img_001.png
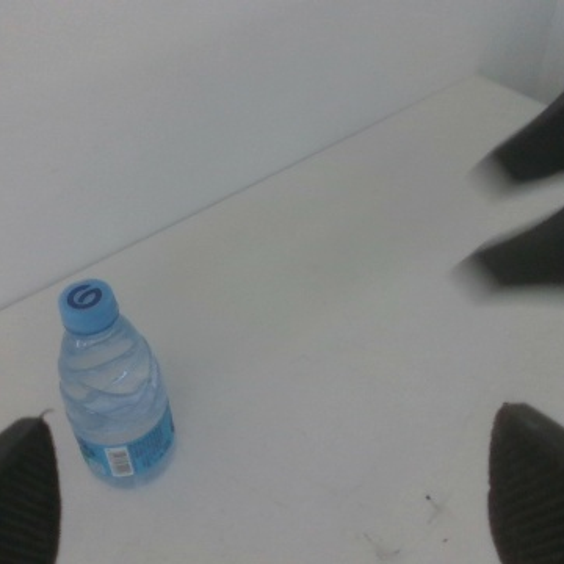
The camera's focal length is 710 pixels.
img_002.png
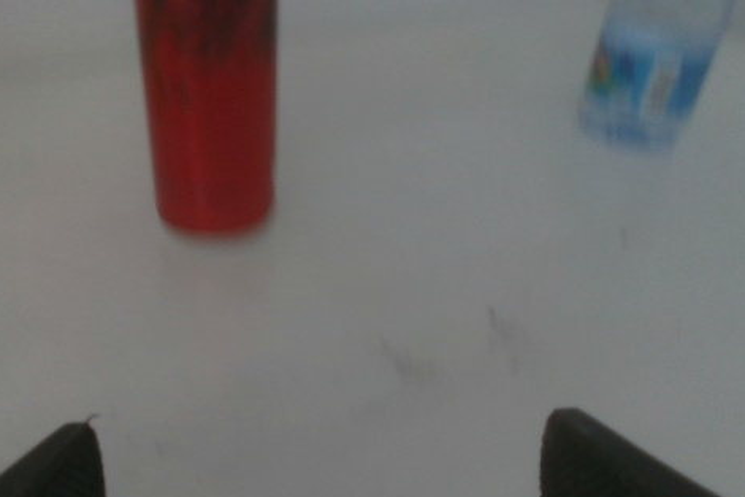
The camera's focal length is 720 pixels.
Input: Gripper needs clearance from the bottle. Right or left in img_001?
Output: Right
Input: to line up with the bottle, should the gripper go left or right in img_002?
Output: Right
